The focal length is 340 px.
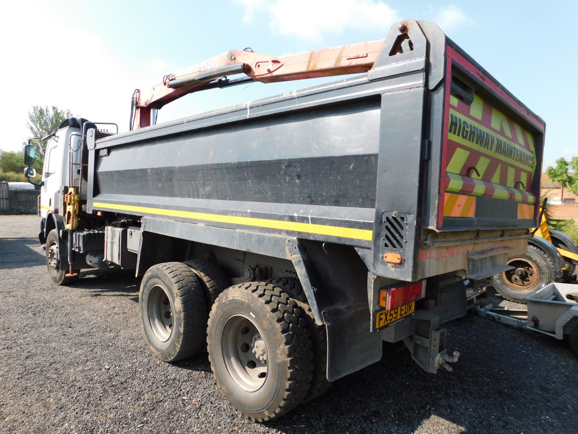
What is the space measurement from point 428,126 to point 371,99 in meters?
0.42

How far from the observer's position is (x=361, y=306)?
95.3 inches

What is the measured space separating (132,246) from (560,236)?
795cm

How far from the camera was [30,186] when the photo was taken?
32.6m

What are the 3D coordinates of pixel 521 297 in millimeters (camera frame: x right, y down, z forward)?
(4085, 1409, 5996)

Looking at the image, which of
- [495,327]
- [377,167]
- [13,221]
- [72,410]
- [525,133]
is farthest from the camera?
[13,221]

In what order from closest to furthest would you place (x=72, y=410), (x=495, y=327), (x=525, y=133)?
1. (x=72, y=410)
2. (x=525, y=133)
3. (x=495, y=327)

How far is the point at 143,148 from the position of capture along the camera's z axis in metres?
4.12

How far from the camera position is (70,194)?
223 inches

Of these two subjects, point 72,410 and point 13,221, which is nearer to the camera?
point 72,410

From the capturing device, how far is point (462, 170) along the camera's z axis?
7.27 feet

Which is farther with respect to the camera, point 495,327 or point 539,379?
point 495,327

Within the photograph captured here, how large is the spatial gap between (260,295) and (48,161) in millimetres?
6663

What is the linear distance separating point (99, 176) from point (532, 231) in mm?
5996

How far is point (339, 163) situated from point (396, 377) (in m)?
2.21

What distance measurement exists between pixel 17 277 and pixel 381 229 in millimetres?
7687

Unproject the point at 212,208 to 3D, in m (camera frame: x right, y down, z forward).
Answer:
(-0.68, -0.07, 3.07)

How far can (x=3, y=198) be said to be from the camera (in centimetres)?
2664

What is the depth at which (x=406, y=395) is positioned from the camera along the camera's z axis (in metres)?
2.95

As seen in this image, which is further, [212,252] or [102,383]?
[212,252]

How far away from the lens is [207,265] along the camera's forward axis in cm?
340

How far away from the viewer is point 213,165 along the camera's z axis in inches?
123

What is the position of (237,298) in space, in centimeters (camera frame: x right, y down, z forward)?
(-39, 62, 258)
